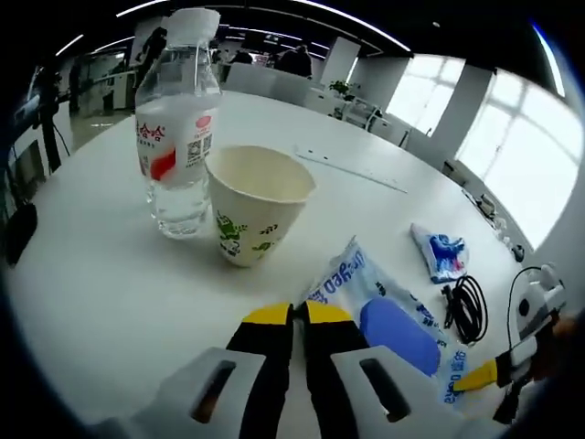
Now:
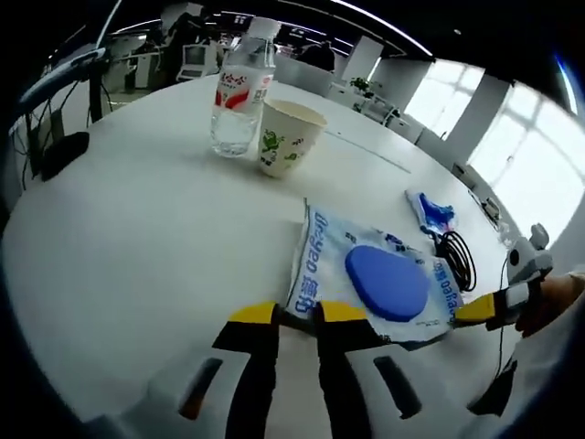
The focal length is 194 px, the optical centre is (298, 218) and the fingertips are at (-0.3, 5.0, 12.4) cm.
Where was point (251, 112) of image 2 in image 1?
[192, 177]
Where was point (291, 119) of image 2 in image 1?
[251, 201]
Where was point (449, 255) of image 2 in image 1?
[460, 302]
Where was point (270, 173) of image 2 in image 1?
[237, 262]
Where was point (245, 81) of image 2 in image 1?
[165, 134]
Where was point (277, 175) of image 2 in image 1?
[248, 264]
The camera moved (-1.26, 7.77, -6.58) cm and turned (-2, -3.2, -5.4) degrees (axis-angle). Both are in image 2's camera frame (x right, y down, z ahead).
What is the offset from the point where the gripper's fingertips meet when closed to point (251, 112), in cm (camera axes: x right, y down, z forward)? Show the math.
Same point in image 1: (192, 177)
Lens distortion: too large to triangulate
Estimated depth ≈ 18.2 cm
Right of the camera ≈ -5.0 cm
Down from the camera ≈ -11.4 cm
Offset = (right, down, depth) - fingertips = (-5.0, -11.4, 18.2) - (-0.3, 5.0, 12.4) = (-4.7, -16.4, 5.8) cm
Would the fingertips close on that exact spot? no
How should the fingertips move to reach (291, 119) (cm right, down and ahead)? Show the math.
Same point in image 1: (251, 201)
Lens distortion: too large to triangulate
Estimated depth ≈ 16.5 cm
Right of the camera ≈ -0.7 cm
Down from the camera ≈ -9.3 cm
Offset = (right, down, depth) - fingertips = (-0.7, -9.3, 16.5) - (-0.3, 5.0, 12.4) = (-0.4, -14.3, 4.1) cm
Would the fingertips close on that exact spot? no
